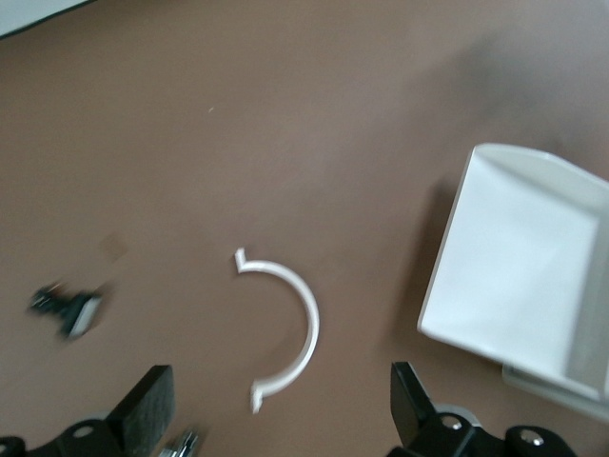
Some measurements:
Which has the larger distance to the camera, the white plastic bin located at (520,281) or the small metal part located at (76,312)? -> the white plastic bin
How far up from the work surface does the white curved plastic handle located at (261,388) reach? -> approximately 1.5 cm
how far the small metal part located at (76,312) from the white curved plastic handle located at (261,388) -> approximately 22.8 cm
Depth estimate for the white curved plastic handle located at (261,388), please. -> approximately 45.1 cm
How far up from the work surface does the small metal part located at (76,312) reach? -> approximately 3.0 cm
